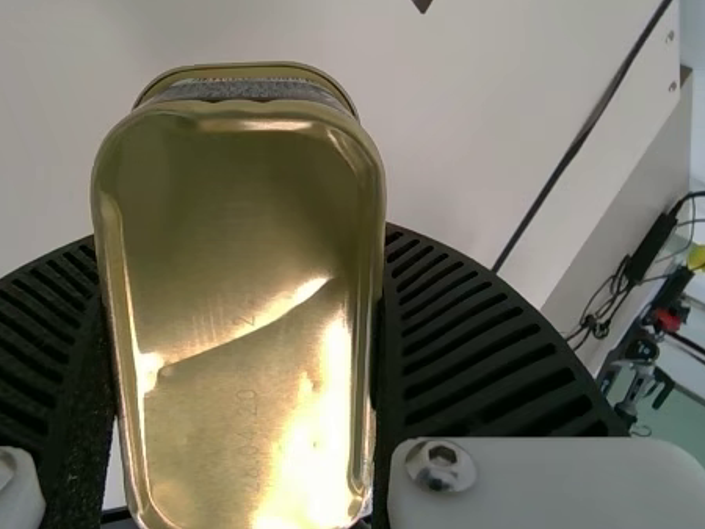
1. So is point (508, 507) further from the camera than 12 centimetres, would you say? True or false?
False
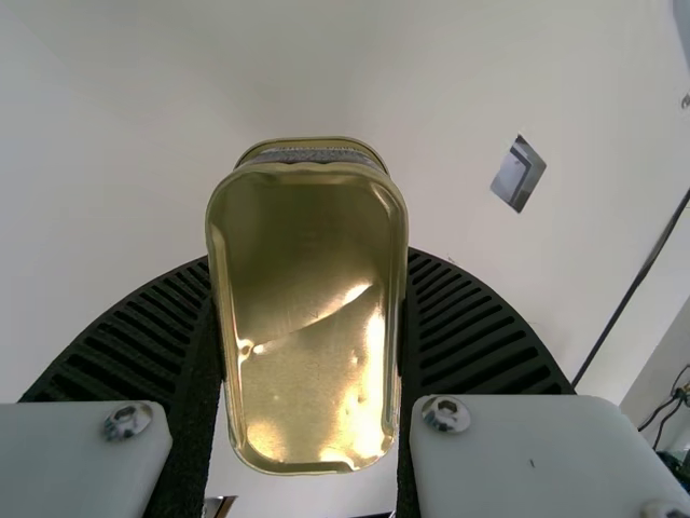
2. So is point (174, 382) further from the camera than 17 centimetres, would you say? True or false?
False
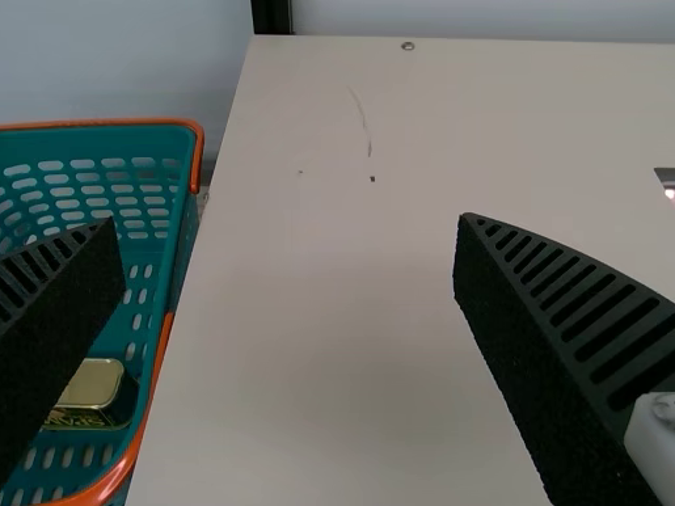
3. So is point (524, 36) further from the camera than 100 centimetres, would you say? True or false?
False
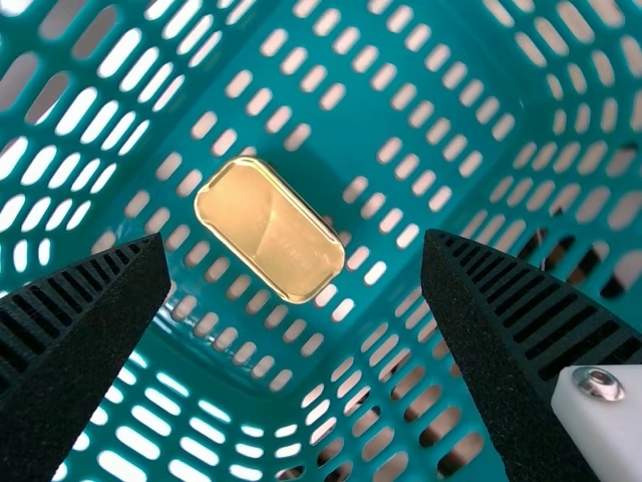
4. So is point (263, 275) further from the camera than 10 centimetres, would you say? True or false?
True
